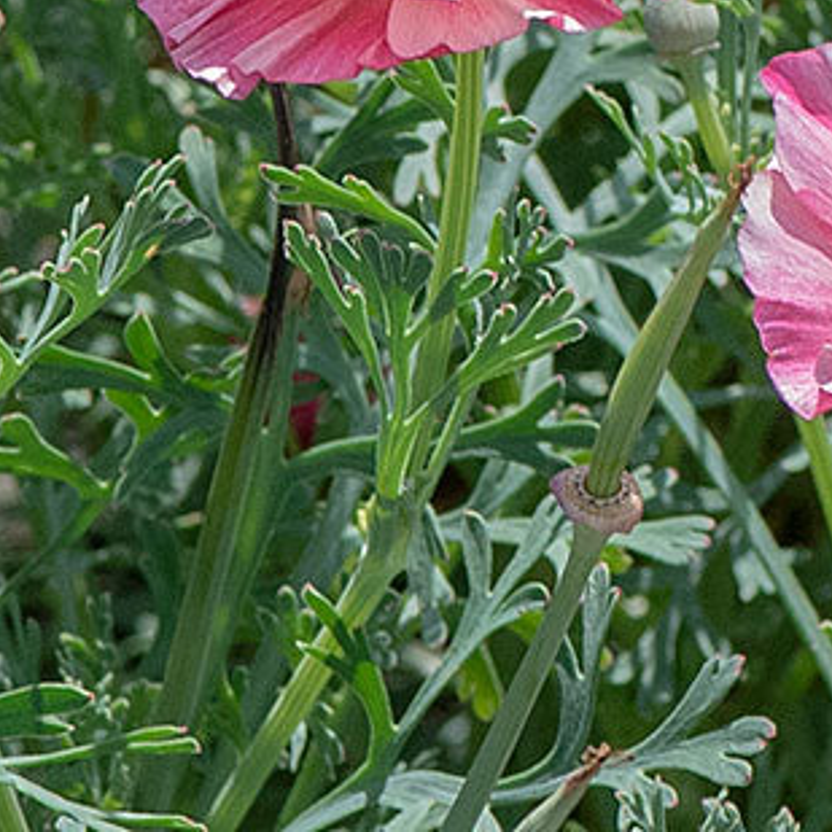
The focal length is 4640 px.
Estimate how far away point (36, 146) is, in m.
0.539
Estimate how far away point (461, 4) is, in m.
0.380
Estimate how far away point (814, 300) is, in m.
0.394
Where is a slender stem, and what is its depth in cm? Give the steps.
Position in the image: (232, 483)
Edge pixels: (168, 795), (281, 90)
Apparent span = sqrt((281 - 168)^2 + (795 - 90)^2) = 714 px
Real span ≈ 6.8 cm
Distance = focal length * real span / apparent span = 4640 * 6.8 / 714 = 44.2 cm
